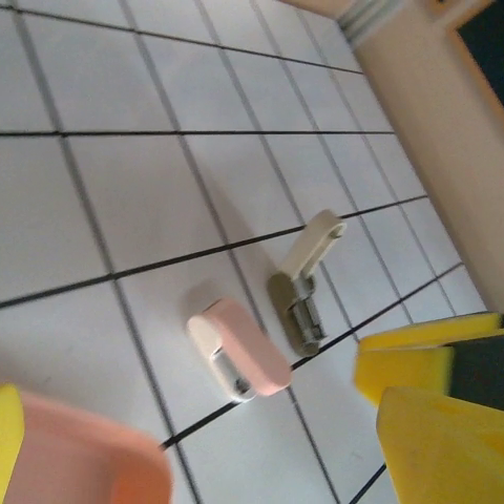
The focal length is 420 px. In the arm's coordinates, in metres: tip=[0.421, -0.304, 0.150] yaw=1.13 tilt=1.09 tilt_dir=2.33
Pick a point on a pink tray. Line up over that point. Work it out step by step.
Pink tray: at (81, 457)
Spot straight below the gripper: (33, 444)
Offset right in the picture ≈ 0.024 m
Offset up in the picture ≈ -0.005 m
Picture right, in the arm's axes = (cos(yaw), sin(yaw)) = (cos(1.13), sin(1.13)) = (0.427, 0.904)
Picture up, in the arm's axes = (-sin(yaw), cos(yaw)) = (-0.904, 0.427)
Move = offset right × picture right + offset up × picture up = 0.024 × (0.427, 0.904) + (-0.005) × (-0.904, 0.427) = (0.015, 0.020) m
New position = tip + move = (0.421, -0.304) + (0.015, 0.020) = (0.436, -0.284) m
Distance to move = √(0.015² + 0.020²) = 0.025 m
Lined up to begin with (within 0.02 m)? 0.025 ≥ 0.02, so no
